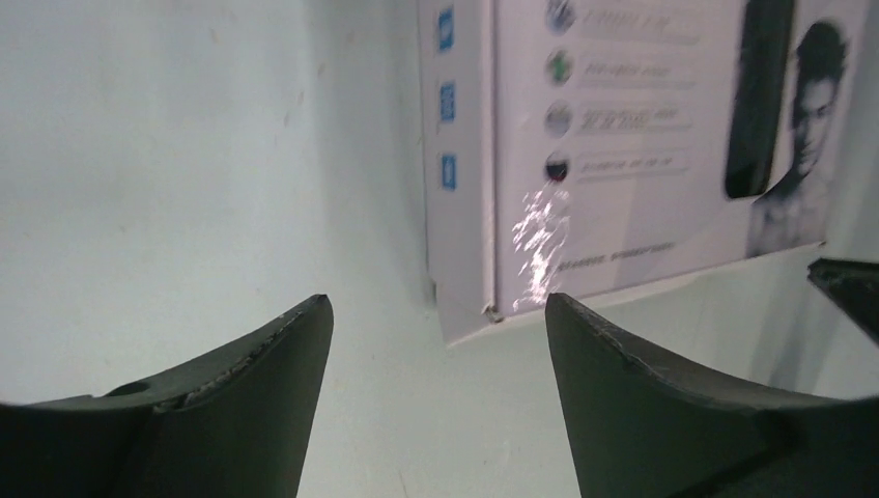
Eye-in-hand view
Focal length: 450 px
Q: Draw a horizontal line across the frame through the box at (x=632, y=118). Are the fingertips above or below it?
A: The fingertips appear below the box at (x=632, y=118) in the frame.
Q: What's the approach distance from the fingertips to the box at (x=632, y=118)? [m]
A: Something like 0.091 meters.
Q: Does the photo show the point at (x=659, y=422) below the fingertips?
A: Yes.
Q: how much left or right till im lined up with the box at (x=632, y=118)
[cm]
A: Maybe 8.7 centimeters to the right.
